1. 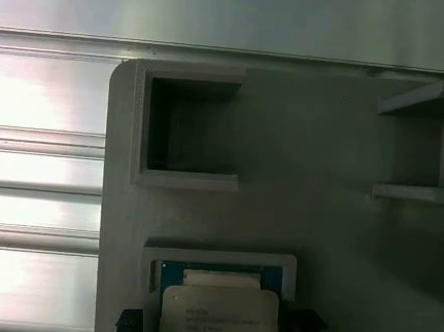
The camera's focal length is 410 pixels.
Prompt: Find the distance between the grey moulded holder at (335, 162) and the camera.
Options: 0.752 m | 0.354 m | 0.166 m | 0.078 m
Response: 0.166 m

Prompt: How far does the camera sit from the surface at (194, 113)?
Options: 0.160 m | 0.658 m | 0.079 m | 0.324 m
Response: 0.160 m

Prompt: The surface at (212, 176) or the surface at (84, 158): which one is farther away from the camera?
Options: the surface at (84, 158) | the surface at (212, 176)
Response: the surface at (84, 158)

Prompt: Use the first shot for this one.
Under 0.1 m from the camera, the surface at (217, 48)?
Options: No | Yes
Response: No

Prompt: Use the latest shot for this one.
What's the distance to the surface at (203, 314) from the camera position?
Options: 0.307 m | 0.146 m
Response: 0.146 m

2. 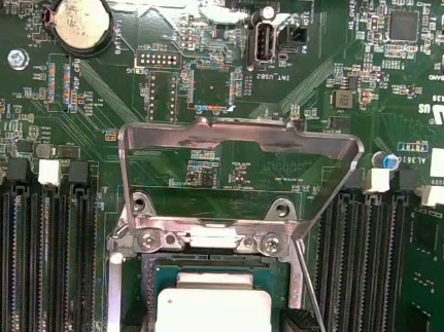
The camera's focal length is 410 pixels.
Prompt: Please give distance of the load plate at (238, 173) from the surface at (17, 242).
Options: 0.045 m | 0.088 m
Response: 0.088 m

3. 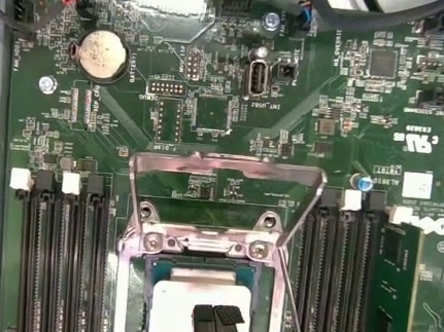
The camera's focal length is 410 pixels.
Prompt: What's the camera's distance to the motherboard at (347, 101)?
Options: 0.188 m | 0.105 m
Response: 0.188 m

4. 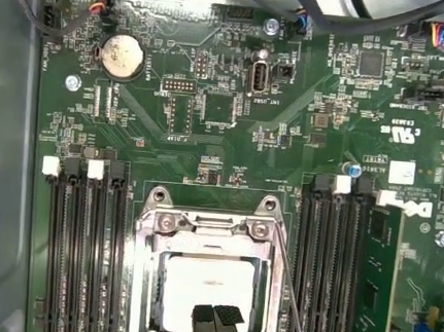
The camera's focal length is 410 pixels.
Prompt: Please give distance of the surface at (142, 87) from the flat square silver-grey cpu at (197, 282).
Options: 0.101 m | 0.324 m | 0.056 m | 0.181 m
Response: 0.101 m

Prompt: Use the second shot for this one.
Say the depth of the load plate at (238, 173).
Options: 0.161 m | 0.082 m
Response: 0.161 m

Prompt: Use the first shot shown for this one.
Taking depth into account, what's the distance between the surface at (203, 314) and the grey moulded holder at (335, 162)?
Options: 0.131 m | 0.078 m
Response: 0.078 m

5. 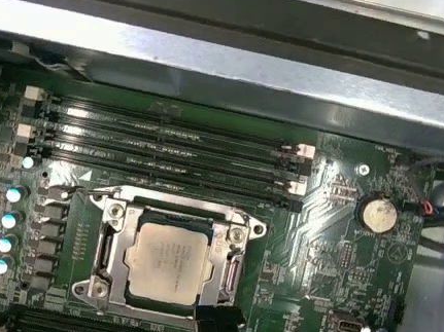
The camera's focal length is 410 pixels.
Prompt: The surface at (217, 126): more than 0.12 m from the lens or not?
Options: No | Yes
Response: Yes

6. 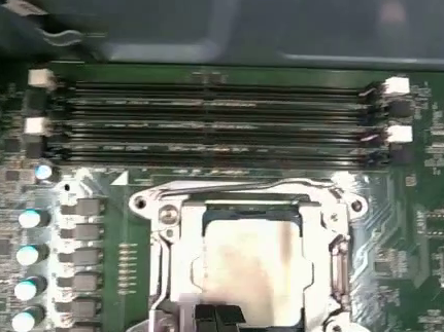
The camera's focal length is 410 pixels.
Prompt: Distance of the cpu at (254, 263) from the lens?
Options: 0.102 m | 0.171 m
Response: 0.171 m

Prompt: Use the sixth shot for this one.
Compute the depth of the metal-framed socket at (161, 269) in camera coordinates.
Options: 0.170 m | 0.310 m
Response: 0.170 m

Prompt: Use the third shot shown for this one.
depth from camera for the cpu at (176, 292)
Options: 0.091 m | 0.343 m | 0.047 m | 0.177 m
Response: 0.177 m

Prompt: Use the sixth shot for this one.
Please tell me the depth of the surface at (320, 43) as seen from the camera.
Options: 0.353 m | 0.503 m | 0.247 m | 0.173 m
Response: 0.173 m

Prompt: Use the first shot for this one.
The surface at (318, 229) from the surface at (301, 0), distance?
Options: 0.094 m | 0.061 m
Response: 0.094 m

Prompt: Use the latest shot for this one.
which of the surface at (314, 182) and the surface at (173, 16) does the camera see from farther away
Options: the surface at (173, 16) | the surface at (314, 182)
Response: the surface at (314, 182)

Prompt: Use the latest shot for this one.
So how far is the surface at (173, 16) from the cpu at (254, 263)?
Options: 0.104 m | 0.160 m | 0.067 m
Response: 0.104 m

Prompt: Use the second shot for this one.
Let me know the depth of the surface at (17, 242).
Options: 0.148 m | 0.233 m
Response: 0.148 m

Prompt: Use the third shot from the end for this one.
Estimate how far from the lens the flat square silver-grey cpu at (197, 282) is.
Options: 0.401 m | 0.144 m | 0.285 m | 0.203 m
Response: 0.203 m

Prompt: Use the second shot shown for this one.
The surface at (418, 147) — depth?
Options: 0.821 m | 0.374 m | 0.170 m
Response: 0.170 m

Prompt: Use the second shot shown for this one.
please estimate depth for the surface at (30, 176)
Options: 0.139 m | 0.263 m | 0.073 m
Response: 0.139 m

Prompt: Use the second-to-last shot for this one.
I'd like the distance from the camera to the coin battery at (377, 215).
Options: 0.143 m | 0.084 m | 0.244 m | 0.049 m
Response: 0.244 m

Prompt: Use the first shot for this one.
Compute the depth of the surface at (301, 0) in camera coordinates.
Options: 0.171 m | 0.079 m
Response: 0.171 m

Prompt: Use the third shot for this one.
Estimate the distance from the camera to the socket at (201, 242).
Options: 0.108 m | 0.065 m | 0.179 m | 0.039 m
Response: 0.179 m

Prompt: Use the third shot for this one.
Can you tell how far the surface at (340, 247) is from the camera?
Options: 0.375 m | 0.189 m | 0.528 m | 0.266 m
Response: 0.189 m

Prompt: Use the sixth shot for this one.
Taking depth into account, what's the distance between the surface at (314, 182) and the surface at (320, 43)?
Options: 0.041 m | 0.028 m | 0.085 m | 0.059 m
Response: 0.059 m

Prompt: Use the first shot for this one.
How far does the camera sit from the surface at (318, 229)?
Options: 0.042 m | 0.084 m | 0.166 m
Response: 0.166 m

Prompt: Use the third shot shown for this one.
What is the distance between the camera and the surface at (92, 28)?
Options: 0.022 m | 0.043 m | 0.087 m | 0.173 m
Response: 0.173 m

